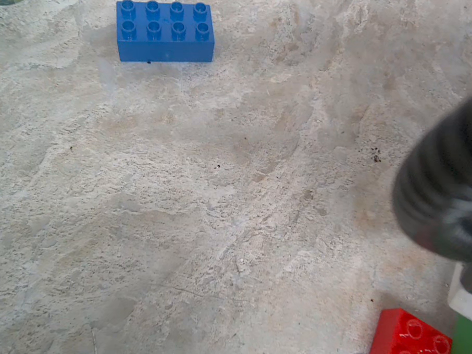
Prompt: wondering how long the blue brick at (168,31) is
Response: 6.0 cm

